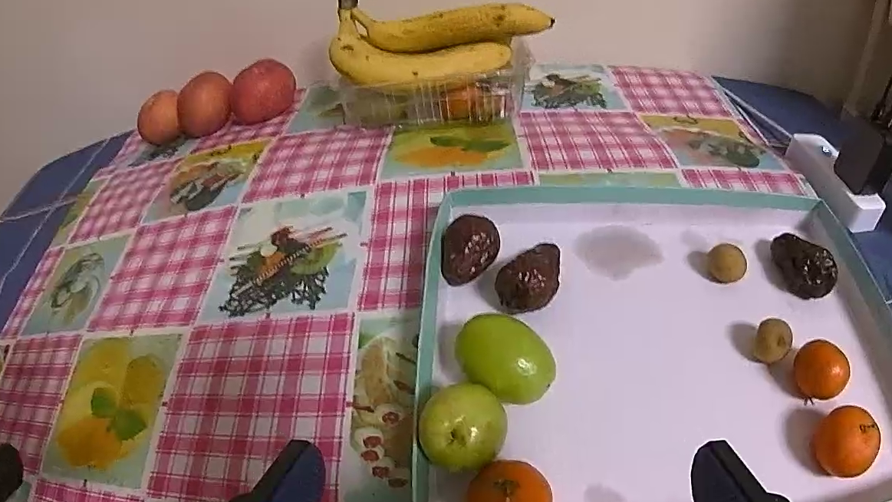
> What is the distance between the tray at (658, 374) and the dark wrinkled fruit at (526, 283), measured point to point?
3 in
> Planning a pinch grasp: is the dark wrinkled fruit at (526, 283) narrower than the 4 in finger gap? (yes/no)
yes
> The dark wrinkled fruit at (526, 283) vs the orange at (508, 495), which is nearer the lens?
the orange
